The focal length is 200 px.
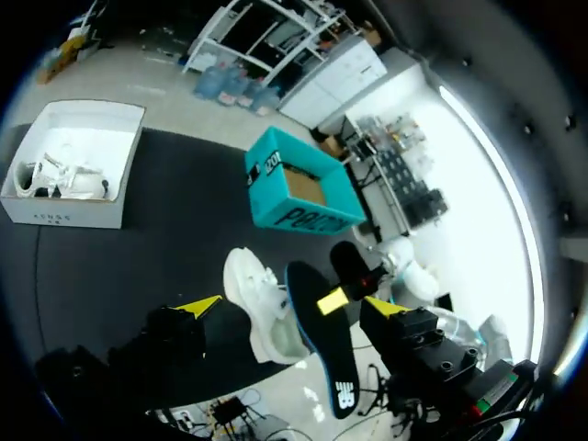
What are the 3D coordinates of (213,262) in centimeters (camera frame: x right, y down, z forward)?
(-18.9, 8.5, 41.8)

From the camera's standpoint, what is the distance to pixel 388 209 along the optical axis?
117.23 inches

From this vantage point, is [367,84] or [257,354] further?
[367,84]

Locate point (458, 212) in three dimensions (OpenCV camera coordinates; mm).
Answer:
(2427, -192, 2108)

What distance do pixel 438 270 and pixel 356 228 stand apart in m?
1.481

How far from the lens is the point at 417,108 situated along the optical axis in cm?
254.5

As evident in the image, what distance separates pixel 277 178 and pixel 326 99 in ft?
10.004

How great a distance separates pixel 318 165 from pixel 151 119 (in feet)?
5.386

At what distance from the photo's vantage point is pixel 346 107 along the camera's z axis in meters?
2.884

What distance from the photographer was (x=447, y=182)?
2238 millimetres

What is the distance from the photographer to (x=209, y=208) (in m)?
0.469

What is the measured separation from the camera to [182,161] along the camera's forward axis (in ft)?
1.506

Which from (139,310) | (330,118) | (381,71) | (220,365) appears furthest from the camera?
(330,118)

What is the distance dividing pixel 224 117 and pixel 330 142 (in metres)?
1.853

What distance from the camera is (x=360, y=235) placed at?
2.785m

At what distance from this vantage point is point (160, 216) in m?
0.365

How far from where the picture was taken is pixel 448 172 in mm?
2223

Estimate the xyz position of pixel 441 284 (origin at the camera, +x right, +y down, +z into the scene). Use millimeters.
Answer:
(2210, 885, 2216)

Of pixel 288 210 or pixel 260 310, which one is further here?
pixel 288 210

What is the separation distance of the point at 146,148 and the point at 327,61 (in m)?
2.956

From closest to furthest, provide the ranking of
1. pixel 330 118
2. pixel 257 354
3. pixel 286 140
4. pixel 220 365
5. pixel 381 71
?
pixel 220 365 < pixel 257 354 < pixel 286 140 < pixel 381 71 < pixel 330 118

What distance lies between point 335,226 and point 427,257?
257.9 cm

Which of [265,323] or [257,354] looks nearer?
[265,323]
